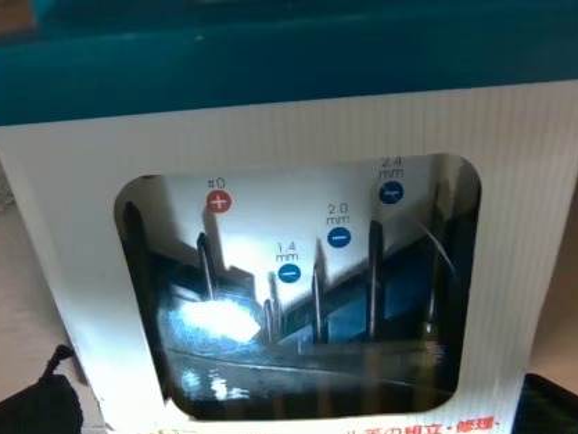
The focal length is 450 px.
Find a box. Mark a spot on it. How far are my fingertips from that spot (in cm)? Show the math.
Where the fingertips would meet: pixel (288, 412), depth ~ 9.5 cm
Box: pixel (326, 393), depth ~ 7.8 cm
Ahead = object depth - fingertip depth = 7.8 - 9.5 = -1.7 cm
Right of the fingertips ~ 0.7 cm
Down from the fingertips ~ -1.0 cm
Total distance = sqrt(ahead**2 + right**2 + down**2) = sqrt((-1.7)**2 + 0.7**2 + (-1.0)**2) = 2.1 cm
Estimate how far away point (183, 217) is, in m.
0.076
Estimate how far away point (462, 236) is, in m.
0.064
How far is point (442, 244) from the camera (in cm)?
7.0
